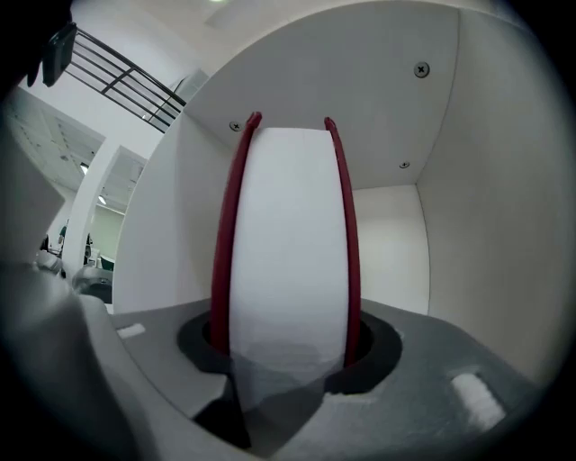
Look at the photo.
Q: Depth ordering question: the point at (211, 185) in front of the point at (288, 103) relative to the camera?
A: No.
Q: The point at (374, 257) and the point at (230, 152): which of them is farther from the lens?
A: The point at (374, 257) is the more distant one.
Q: Relative to the camera, is the point at (301, 153) nearer than the point at (387, 180)?
A: Yes.
Q: For this image, determine the depth of the point at (216, 114). [mm]
A: Estimated at 107 mm.
